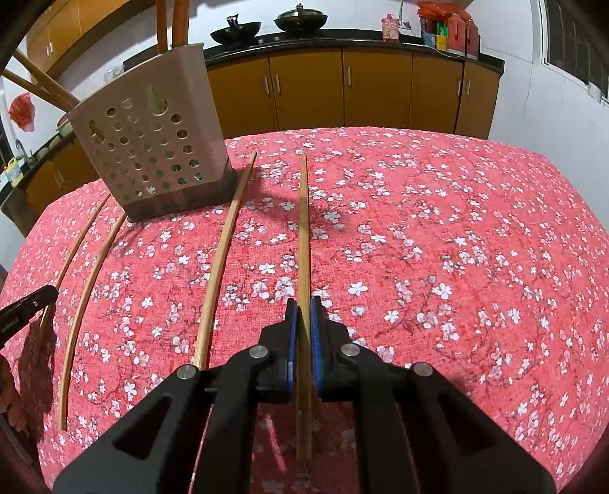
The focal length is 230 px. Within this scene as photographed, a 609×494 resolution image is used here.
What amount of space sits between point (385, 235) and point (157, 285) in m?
0.173

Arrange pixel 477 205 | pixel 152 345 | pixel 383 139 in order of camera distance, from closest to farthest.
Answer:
pixel 152 345 < pixel 477 205 < pixel 383 139

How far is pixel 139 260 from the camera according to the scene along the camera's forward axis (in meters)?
0.168

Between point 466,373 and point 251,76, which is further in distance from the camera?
point 251,76

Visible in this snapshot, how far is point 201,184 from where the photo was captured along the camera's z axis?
0.190 metres

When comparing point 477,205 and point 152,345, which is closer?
point 152,345

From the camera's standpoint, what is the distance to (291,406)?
9.6 centimetres

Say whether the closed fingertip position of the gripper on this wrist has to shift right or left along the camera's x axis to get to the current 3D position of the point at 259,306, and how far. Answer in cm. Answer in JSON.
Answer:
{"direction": "left", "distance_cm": 2.7}

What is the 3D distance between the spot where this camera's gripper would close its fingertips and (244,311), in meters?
0.037

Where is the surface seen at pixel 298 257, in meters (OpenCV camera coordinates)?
(-0.004, 0.007, 0.156)

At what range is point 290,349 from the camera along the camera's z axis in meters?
0.081

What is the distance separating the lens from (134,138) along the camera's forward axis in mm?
139

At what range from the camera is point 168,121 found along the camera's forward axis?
0.450ft

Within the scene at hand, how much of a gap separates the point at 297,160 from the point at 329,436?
24.3 centimetres

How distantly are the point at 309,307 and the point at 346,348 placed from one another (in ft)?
0.163

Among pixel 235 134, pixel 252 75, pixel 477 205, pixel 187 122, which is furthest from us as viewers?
pixel 235 134

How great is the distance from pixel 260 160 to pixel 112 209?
0.211 m

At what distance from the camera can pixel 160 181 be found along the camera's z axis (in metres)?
0.179

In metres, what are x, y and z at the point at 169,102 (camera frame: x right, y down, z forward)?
(-0.097, -0.104, 0.125)

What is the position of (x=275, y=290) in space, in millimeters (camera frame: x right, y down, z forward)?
(-17, 27, 142)

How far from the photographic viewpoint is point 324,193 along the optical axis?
0.201 meters

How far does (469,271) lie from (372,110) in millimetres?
1344

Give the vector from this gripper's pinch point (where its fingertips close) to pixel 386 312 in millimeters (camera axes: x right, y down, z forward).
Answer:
(46, 1, -4)

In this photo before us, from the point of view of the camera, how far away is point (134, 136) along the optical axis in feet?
0.455

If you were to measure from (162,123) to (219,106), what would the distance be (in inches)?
47.84

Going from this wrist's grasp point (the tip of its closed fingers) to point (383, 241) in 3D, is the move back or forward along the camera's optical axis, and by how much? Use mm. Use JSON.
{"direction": "forward", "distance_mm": 30}

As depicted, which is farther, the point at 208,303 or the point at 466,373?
the point at 208,303
